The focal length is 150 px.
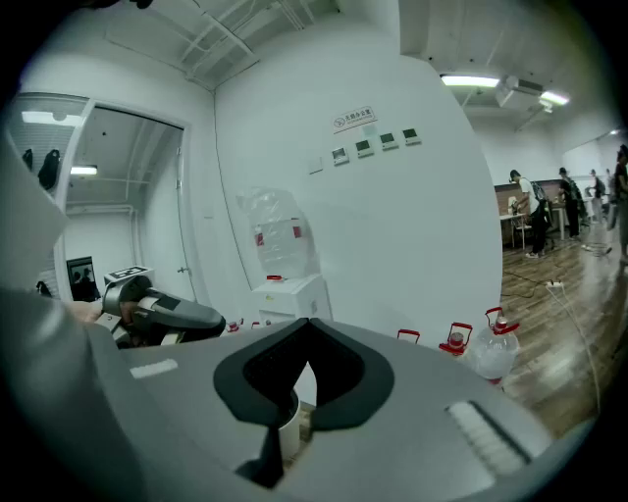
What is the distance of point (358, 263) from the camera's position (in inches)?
29.89

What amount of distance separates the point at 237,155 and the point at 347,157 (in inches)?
34.44

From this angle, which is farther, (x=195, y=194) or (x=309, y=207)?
(x=195, y=194)

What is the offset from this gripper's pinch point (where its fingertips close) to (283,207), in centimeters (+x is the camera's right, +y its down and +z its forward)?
(-13.7, -25.2, 56.0)

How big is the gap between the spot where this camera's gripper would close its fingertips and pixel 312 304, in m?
0.606

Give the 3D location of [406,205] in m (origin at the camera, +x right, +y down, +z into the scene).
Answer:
(0.446, -0.216, 0.631)

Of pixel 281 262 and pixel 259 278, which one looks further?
pixel 259 278

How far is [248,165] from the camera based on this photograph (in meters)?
0.957

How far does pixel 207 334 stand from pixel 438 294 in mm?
906

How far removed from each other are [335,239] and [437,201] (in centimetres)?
55.2

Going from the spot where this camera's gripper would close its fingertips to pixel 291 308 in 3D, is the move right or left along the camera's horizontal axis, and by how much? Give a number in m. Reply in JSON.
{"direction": "left", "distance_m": 0.086}

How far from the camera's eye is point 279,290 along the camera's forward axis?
62.6 centimetres

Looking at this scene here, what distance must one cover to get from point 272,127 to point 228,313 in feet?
4.911

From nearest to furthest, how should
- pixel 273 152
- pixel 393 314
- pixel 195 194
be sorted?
pixel 393 314
pixel 273 152
pixel 195 194

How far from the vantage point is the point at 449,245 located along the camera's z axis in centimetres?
57.1

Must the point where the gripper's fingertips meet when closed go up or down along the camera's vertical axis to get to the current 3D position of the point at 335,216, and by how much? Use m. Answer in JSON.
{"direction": "up", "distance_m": 0.234}

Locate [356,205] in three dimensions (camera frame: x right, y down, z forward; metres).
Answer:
(0.217, -0.229, 0.724)

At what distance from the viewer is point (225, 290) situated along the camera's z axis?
113.2 cm

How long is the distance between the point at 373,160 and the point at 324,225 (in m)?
0.432

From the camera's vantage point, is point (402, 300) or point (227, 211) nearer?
point (402, 300)

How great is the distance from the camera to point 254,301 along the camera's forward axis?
0.689m

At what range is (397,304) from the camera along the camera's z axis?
0.704 meters

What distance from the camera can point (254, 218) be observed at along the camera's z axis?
65.6 centimetres

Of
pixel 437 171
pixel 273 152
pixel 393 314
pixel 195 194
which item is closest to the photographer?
pixel 437 171

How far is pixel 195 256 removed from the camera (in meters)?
0.994

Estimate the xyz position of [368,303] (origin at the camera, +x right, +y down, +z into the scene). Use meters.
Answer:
(0.300, 0.294, 0.766)

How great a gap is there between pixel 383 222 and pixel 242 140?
1.195m
